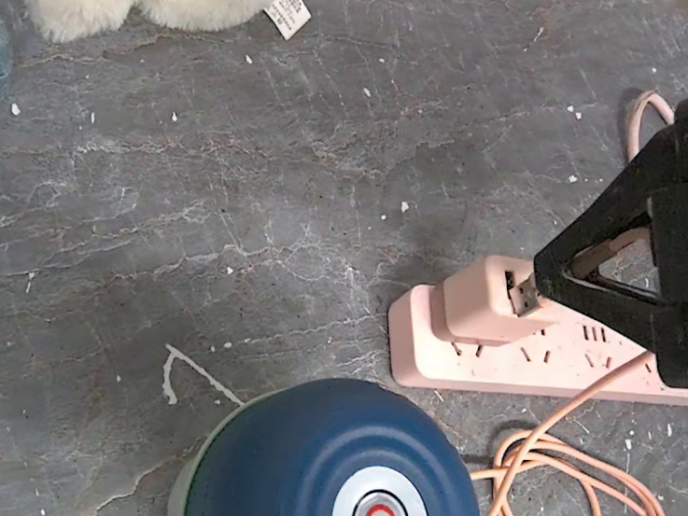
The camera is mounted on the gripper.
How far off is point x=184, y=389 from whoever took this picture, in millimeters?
I'd estimate 268 mm.

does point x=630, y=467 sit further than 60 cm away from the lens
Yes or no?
No.

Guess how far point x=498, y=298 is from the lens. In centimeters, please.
Estimated at 27 cm.

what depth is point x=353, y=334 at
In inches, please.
Close to 12 in.

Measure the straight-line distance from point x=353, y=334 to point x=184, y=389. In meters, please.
About 0.09 m.

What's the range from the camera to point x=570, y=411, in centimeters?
I'd estimate 35 cm.

